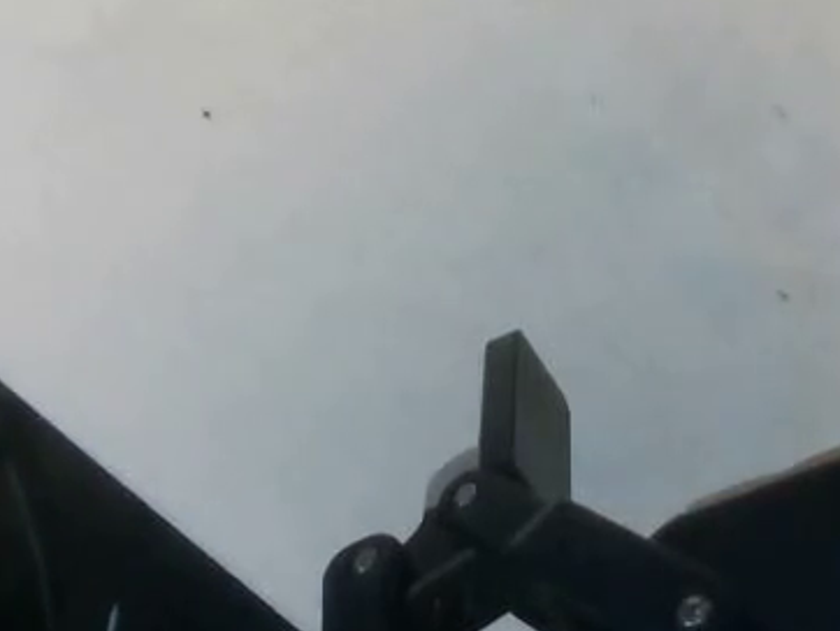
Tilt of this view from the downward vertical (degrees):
40 degrees
